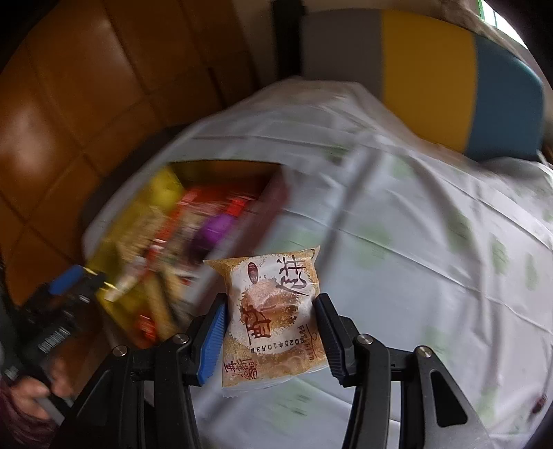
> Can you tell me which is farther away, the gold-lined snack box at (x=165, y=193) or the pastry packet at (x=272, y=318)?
Probably the gold-lined snack box.
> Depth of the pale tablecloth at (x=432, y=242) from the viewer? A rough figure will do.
I'd estimate 20 centimetres.
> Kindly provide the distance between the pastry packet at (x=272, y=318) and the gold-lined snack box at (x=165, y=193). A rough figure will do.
Looks like 38 centimetres.
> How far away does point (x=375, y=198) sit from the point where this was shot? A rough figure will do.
It's 25 centimetres away.
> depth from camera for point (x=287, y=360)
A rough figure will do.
10 centimetres or so.
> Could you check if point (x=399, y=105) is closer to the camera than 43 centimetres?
No.
